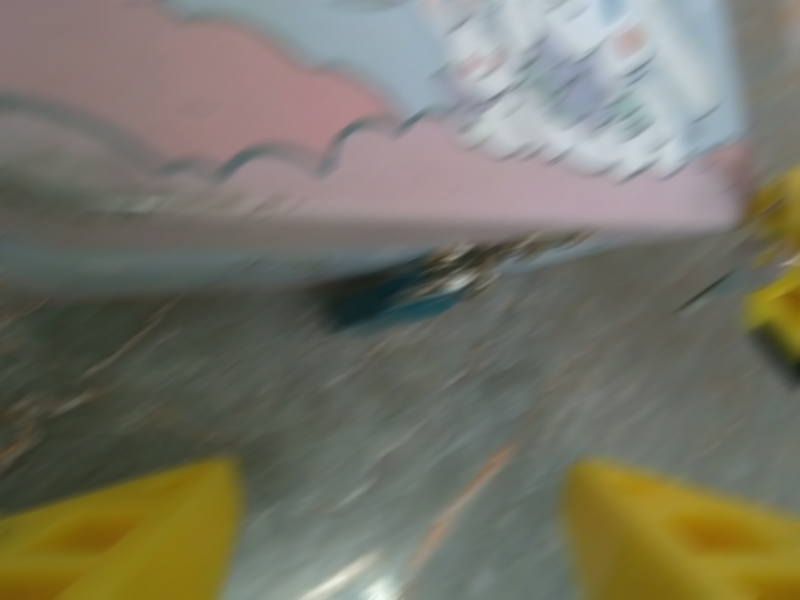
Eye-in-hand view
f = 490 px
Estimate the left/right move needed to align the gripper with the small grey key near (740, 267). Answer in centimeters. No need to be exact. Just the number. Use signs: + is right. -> 9
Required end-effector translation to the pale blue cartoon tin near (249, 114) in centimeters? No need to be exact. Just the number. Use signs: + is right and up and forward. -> -2, 7, -2
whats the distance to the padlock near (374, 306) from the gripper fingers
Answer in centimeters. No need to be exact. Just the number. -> 4
